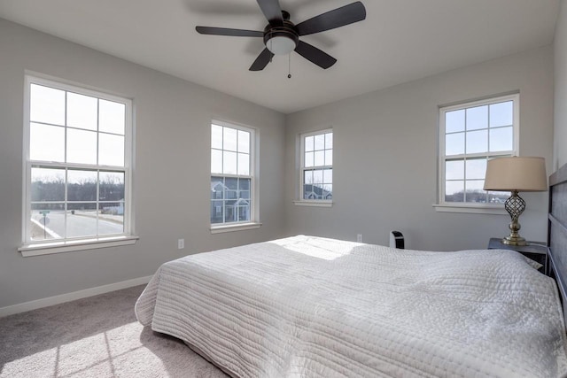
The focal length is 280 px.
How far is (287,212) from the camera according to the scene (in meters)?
4.86

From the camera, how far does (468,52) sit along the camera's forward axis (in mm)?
2750

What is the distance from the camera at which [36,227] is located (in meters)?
2.55

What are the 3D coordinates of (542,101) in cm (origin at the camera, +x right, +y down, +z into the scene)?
(246, -83, 262)

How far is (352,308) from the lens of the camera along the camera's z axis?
1137mm

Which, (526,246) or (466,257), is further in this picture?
(526,246)

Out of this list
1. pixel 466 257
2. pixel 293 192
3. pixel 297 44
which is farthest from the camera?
pixel 293 192

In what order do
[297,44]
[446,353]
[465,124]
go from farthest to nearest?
[465,124], [297,44], [446,353]

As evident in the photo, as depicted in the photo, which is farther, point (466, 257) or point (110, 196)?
point (110, 196)

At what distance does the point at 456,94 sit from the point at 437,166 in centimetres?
83

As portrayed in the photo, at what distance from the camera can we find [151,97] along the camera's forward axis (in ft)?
10.6

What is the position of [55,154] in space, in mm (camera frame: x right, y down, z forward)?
(-2192, -332, 2654)

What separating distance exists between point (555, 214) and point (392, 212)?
6.84 ft

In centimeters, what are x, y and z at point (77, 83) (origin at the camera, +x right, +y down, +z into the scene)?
(-203, -104, 272)

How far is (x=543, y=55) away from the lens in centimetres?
262

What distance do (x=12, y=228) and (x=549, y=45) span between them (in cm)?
511

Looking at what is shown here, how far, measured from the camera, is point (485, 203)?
117 inches

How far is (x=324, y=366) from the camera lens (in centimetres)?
101

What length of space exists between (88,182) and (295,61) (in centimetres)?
251

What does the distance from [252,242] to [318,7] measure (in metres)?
3.24

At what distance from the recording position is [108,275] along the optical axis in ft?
9.55

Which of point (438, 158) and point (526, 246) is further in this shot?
point (438, 158)

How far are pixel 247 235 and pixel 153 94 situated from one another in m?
2.32
